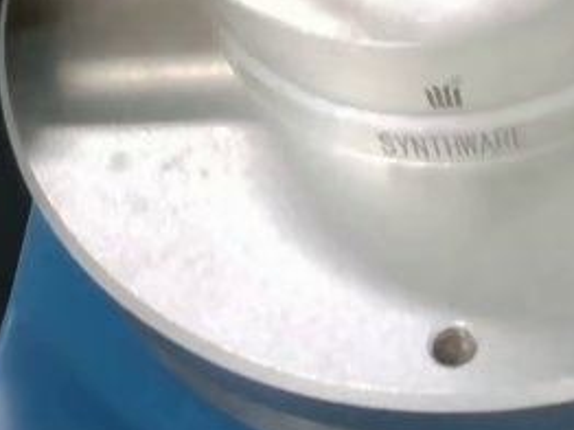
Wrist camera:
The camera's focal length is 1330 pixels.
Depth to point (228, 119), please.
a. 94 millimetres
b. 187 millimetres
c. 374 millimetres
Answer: b. 187 millimetres
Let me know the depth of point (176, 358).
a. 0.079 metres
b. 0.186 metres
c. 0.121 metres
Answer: b. 0.186 metres
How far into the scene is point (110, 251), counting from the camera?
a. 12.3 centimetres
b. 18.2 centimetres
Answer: b. 18.2 centimetres
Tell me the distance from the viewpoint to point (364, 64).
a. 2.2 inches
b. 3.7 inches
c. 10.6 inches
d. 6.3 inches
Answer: d. 6.3 inches
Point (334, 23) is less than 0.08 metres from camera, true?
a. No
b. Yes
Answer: a. No
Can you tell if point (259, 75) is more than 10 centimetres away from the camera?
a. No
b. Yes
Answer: b. Yes
